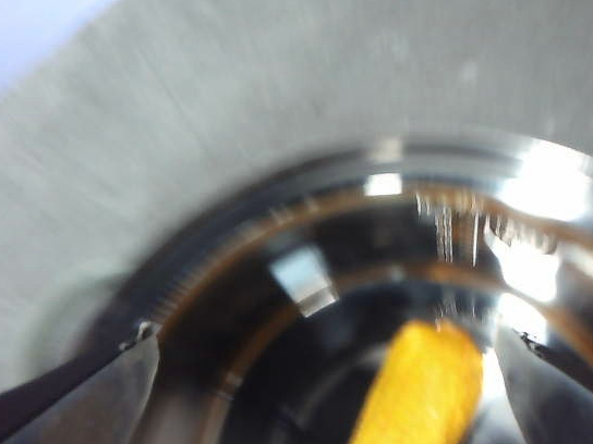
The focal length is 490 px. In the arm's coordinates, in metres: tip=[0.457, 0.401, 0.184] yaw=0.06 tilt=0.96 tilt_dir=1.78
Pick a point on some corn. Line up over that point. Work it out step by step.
Corn: at (422, 399)
Where the gripper would land: (366, 411)
Error right in the image ≈ 0.022 m
Error up in the image ≈ 0.003 m
Image right, in the arm's axes = (cos(yaw), sin(yaw)) = (cos(0.06), sin(0.06)) = (0.998, 0.060)
Image up, in the arm's axes = (-sin(yaw), cos(yaw)) = (-0.060, 0.998)
Move = error right × image right + error up × image up = 0.022 × (0.998, 0.060) + 0.003 × (-0.060, 0.998) = (0.022, 0.004) m
New position = tip + move = (0.457, 0.401) + (0.022, 0.004) = (0.479, 0.405) m
Length of the move = √(0.022² + 0.004²) = 0.022 m
Lined up before the move (within 0.02 m)? 0.022 ≥ 0.02, so no
